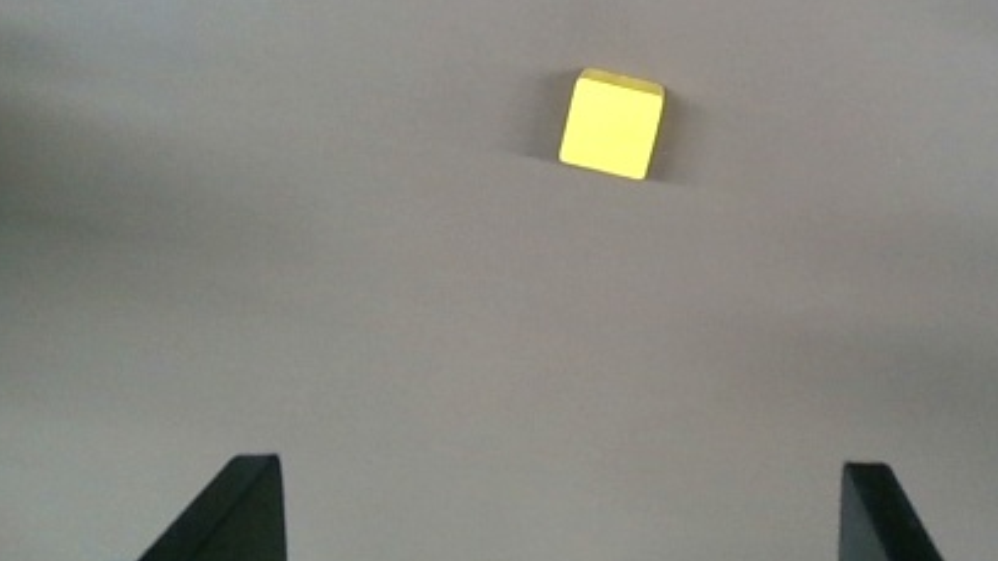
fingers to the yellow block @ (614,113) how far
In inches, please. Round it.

15 inches

